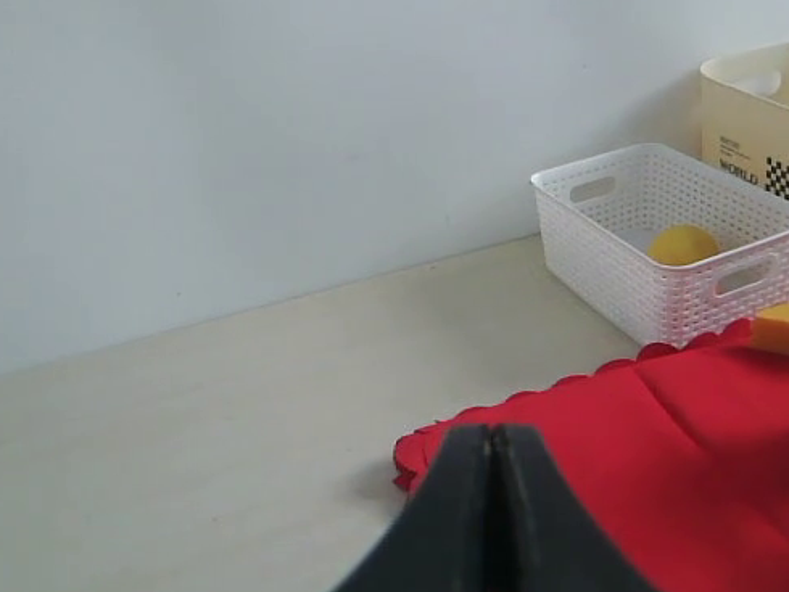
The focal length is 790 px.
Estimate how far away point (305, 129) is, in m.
0.672
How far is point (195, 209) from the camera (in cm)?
66.8
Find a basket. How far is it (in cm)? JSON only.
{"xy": [606, 203], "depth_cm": 76.5}
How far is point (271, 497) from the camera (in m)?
0.519
